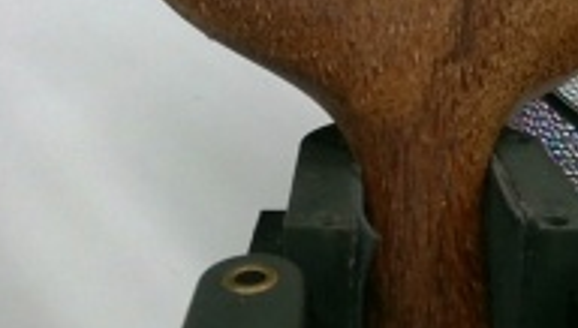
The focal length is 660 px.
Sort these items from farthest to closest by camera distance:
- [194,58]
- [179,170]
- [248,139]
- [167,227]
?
[194,58], [248,139], [179,170], [167,227]

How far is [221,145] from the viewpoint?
0.306 meters

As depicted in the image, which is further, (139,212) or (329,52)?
(139,212)

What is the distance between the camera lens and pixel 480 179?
8.3 cm

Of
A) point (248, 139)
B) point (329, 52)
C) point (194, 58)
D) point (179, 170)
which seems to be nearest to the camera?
point (329, 52)

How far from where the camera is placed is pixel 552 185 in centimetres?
7.9

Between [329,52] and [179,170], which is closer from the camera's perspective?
[329,52]

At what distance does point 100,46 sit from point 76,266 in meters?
0.148

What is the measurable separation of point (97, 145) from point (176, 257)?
73 millimetres

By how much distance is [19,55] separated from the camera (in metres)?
0.337

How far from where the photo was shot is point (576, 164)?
19.8cm

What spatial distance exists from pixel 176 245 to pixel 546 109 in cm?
14.5

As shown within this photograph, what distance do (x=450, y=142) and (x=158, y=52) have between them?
29.8cm

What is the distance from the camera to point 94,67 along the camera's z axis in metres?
0.339

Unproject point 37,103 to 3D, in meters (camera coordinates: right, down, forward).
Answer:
(-0.113, -0.028, 0.311)

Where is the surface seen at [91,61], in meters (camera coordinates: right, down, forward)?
(-0.099, -0.052, 0.343)

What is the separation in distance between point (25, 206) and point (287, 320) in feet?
0.735

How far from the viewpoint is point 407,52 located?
76mm

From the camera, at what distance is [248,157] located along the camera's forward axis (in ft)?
0.994

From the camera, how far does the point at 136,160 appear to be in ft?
0.954

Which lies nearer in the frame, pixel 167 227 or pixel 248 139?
pixel 167 227

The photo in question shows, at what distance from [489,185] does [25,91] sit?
0.279 metres

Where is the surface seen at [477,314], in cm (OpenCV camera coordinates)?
(2.3, 1.9, 8.0)
